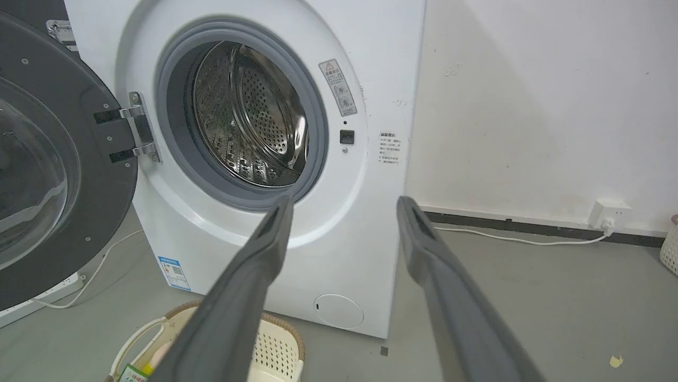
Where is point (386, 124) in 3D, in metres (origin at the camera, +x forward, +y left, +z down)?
(0.360, -0.070, -0.088)

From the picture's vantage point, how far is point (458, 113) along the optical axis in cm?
80.8

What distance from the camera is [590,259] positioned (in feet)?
2.57

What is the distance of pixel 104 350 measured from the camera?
58.2 cm

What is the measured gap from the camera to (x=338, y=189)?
1.466 ft

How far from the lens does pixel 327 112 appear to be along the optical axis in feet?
1.29

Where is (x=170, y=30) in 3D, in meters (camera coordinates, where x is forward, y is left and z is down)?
(0.405, 0.267, -0.251)

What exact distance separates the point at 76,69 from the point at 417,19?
511mm

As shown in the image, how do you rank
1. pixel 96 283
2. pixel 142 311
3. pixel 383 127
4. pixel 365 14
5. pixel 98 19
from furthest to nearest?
pixel 96 283
pixel 142 311
pixel 98 19
pixel 383 127
pixel 365 14

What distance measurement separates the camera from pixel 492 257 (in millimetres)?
818

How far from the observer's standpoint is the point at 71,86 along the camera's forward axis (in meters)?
0.39

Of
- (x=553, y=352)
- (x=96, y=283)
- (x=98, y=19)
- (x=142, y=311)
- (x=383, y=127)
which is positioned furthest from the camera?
(x=96, y=283)

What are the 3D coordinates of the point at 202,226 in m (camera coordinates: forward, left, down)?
(0.562, 0.294, 0.085)

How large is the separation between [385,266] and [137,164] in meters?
0.52

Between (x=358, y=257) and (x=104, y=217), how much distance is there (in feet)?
1.57

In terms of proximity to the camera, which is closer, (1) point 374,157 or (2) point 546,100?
(1) point 374,157

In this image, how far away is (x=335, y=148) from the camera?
16.40 inches

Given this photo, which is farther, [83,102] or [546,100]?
[546,100]

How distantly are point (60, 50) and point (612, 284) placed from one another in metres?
1.33

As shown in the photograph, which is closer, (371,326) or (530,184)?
(371,326)

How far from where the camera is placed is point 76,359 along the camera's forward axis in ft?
1.84

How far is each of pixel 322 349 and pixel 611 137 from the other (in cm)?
100.0

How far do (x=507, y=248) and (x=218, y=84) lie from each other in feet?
3.24
